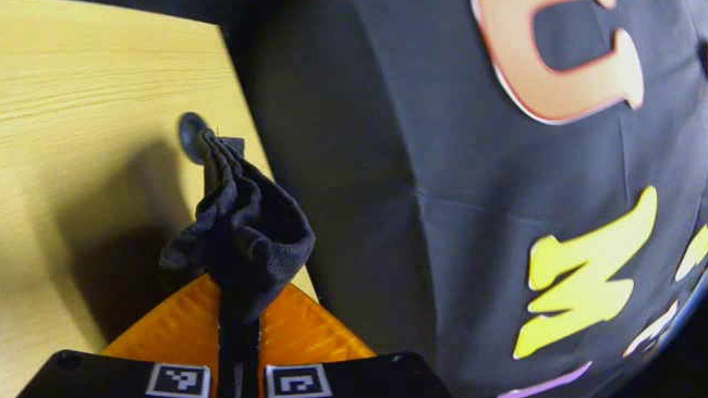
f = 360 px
Question: What's the distance from my viewpoint to pixel (x=343, y=142)? A rough figure will do. Tell me briefly.
Answer: About 424mm.

Question: What distance is there between pixel (x=98, y=164) and pixel (x=343, y=142)? A rough figure will do. Tell me briefly.
Answer: My estimate is 287mm.

Question: Give me the direct distance from pixel (x=458, y=236) to pixel (x=312, y=164). A rough figure will do. Tell me briefly.
Answer: They're about 231mm apart.

Question: Pixel (x=458, y=236) vs pixel (x=121, y=214): how much deeper into the scene is the first? A rough figure will do. Tell me briefly.
Answer: The gap is 262mm.

